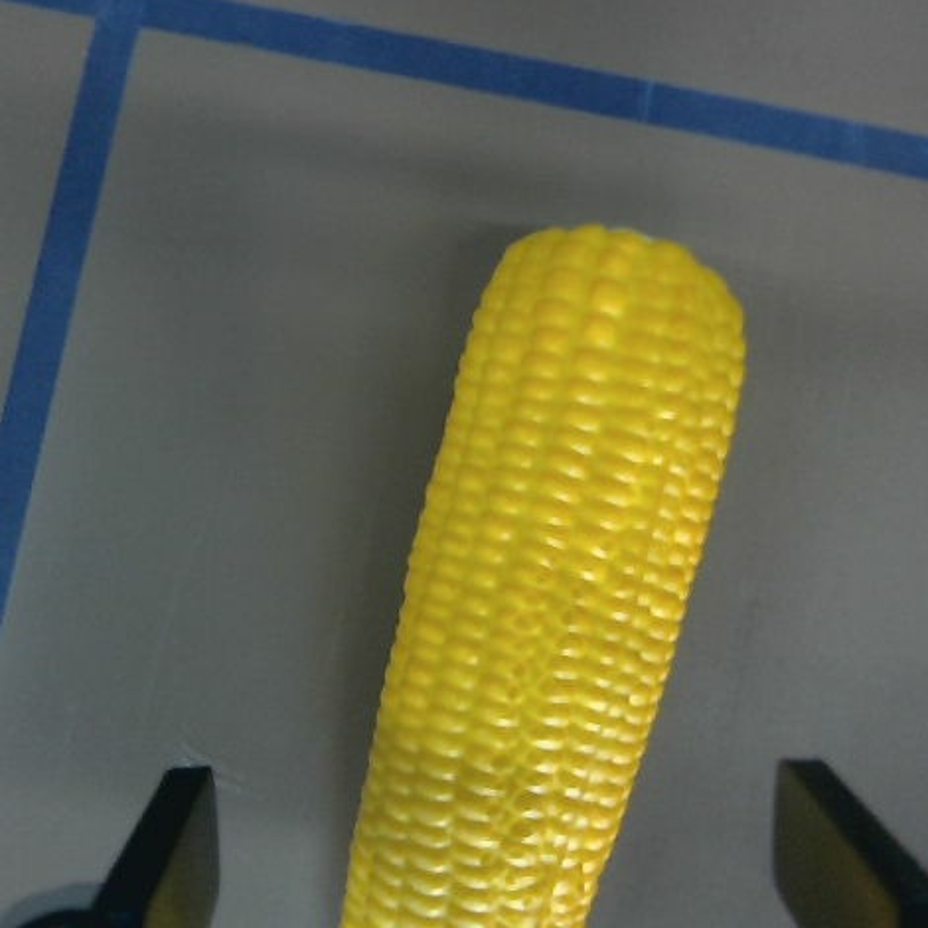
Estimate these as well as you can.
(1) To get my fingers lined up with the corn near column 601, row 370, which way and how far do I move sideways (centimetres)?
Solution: 1.8 centimetres right
